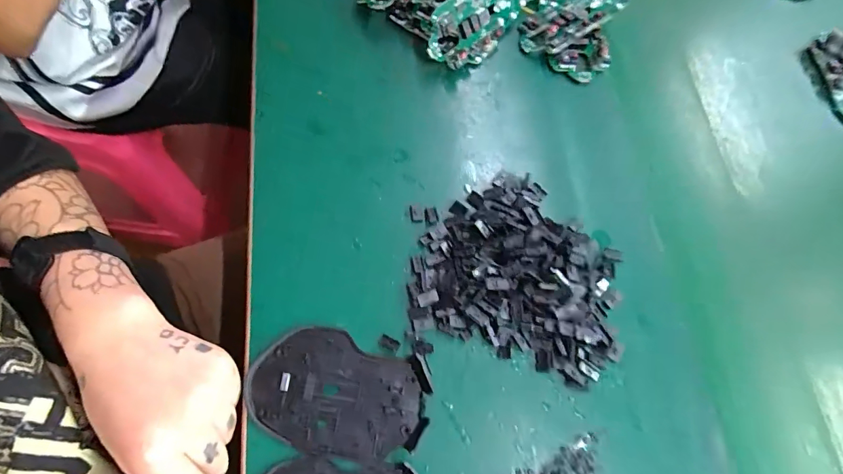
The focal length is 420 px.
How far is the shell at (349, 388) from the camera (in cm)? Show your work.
Opposite edges: (244, 393), (430, 393)
Real size ~ 11.9 cm
Size in pixels = 430 - 244 = 186 px
Distance = focal length * real size / size in pixels = 420 * 11.9 / 186 = 26.9 cm
